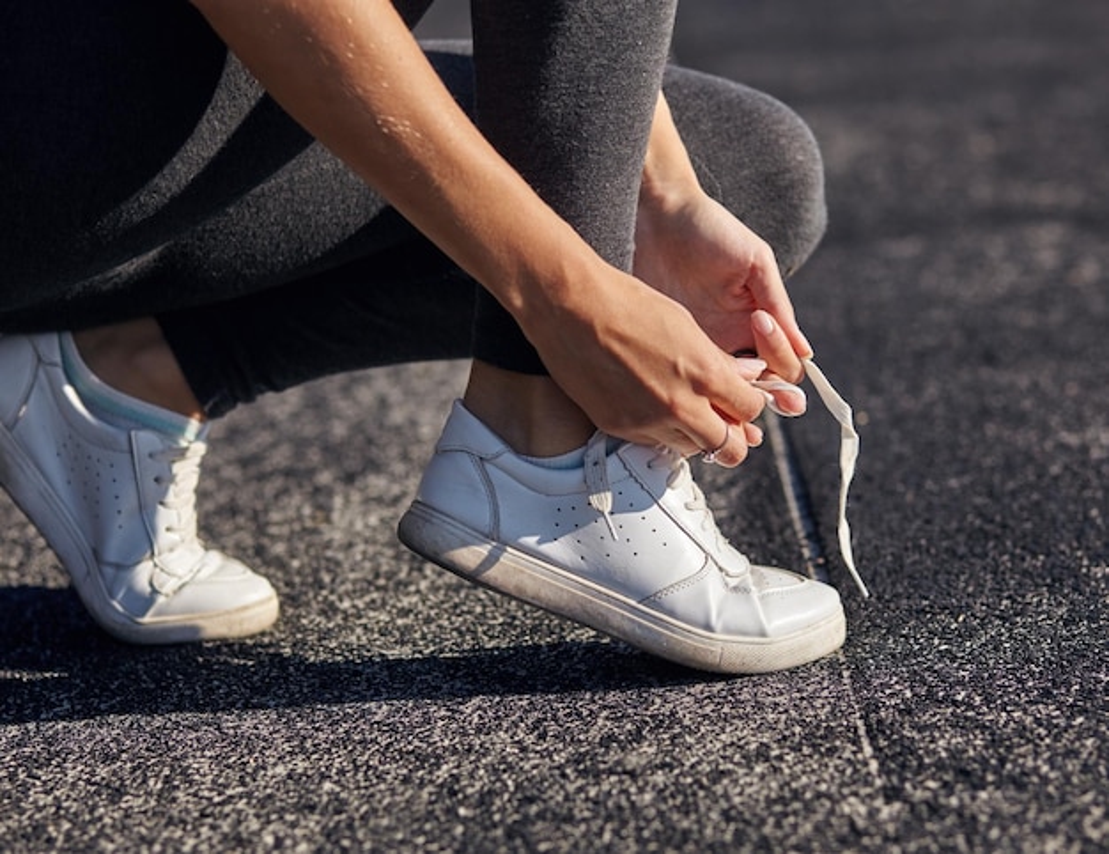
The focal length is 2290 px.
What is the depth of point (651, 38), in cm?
127.7
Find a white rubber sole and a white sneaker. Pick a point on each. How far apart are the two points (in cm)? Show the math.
White rubber sole: pixel (606, 605), depth ≈ 133.6 cm
White sneaker: pixel (615, 551), depth ≈ 133.7 cm
Difference in the image plane ≈ 3.1 cm
Depth difference = 133.7 - 133.6 = 0.1 cm
Total distance = √(difference in the image plane² + depth difference²) = √(3.1² + 0.1²) = 3.1 cm
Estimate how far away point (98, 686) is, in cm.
140.8
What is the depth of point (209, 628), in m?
1.46
